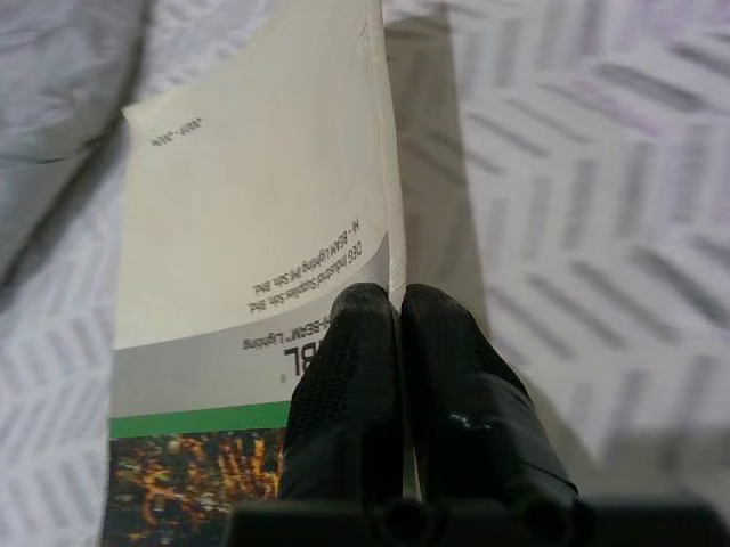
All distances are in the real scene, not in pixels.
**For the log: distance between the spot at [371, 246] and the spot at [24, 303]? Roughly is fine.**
218 millimeters

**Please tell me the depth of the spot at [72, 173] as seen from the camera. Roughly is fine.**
250 millimeters

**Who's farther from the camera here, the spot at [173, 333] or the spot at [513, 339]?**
the spot at [173, 333]

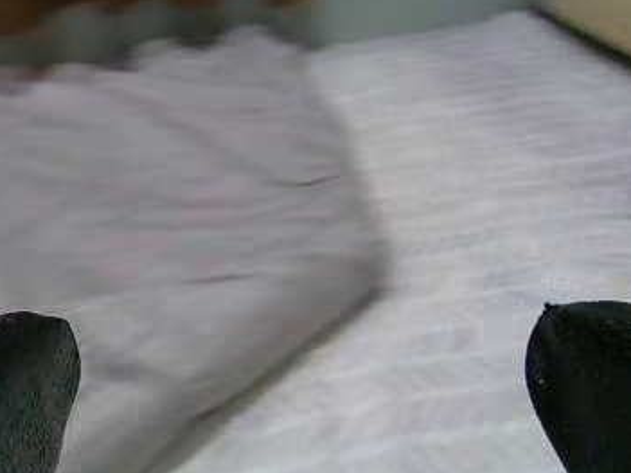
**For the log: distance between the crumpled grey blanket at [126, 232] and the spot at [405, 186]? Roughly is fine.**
299 millimeters

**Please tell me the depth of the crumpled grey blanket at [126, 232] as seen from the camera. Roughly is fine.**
743 millimeters

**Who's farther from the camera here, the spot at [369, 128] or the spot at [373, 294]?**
the spot at [369, 128]

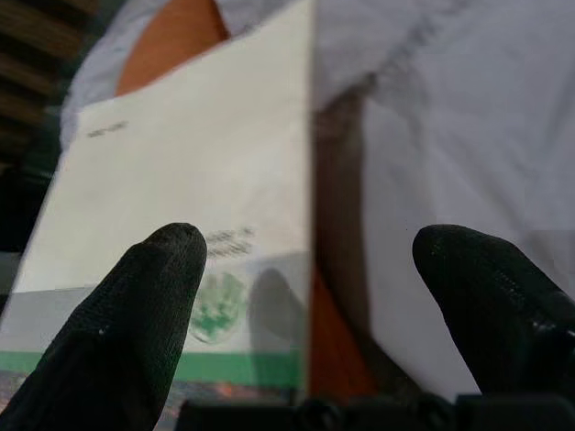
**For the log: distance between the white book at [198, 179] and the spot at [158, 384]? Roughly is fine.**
117 millimeters

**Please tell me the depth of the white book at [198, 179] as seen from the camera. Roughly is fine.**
175 millimeters

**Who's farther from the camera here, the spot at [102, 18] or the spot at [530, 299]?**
the spot at [102, 18]

